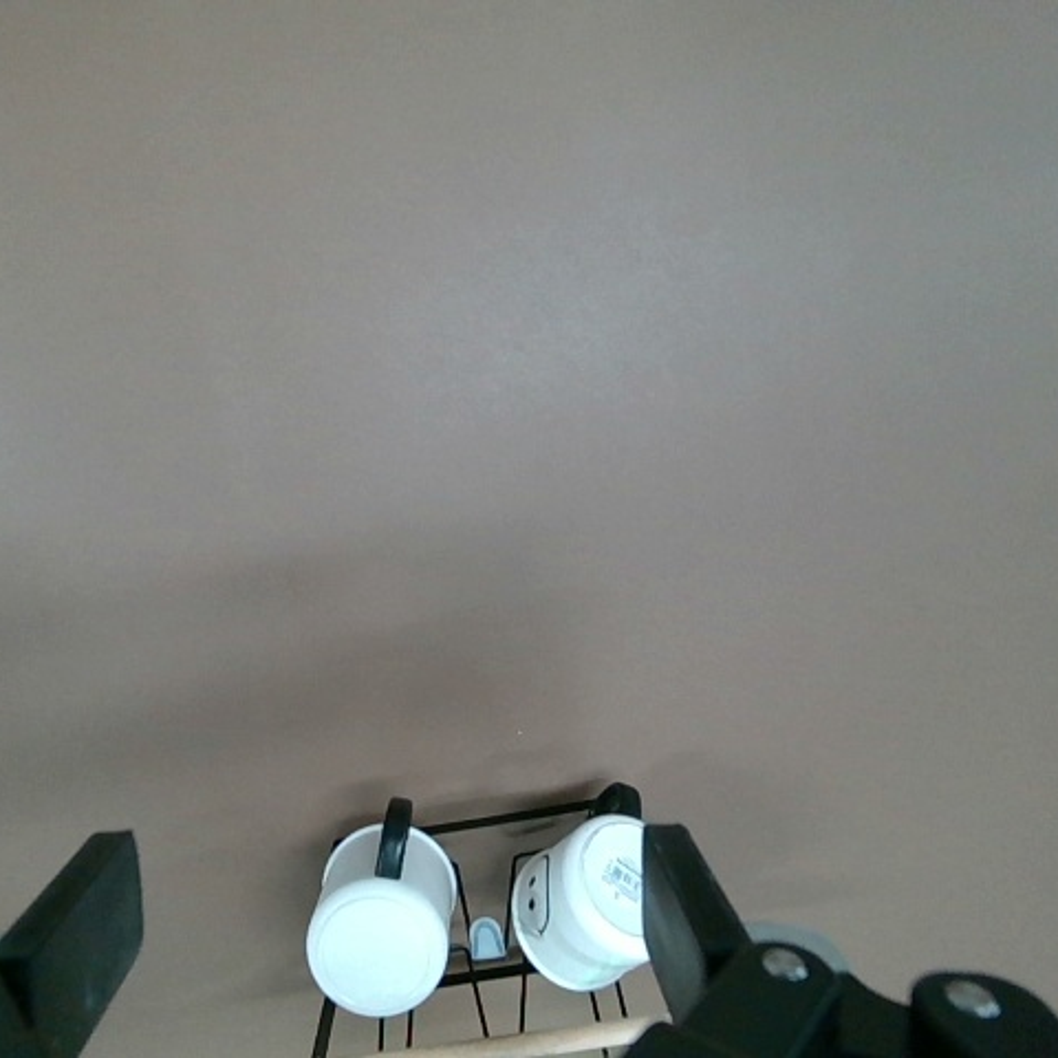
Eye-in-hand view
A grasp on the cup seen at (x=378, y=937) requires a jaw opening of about 82mm.
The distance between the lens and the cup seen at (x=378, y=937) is 520mm.
